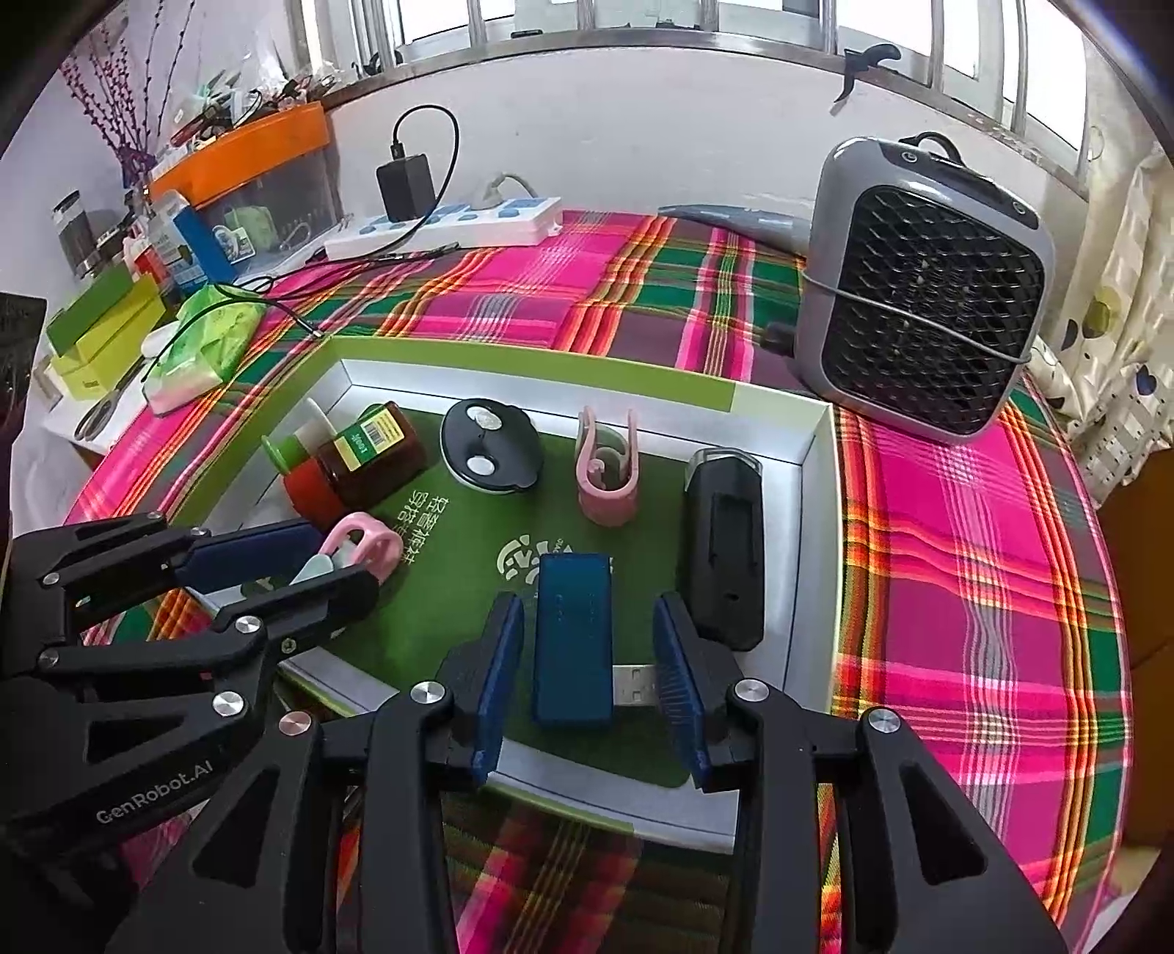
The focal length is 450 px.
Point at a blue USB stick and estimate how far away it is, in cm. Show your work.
Position in the image: (573, 646)
Opposite edges: (535, 640), (613, 640)
Apparent size = 613 - 535 = 78 px
Actual size ≈ 2.1 cm
Depth = focal length × actual size / apparent size = 450 × 2.1 / 78 = 12.1 cm
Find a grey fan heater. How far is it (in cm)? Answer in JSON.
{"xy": [924, 293], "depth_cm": 12.8}
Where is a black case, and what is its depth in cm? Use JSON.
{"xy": [725, 543], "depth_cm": 12.9}
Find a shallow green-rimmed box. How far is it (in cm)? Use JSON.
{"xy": [543, 370], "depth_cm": 17.9}
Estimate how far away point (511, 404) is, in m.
0.198
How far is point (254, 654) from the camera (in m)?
0.081
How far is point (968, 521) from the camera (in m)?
0.149
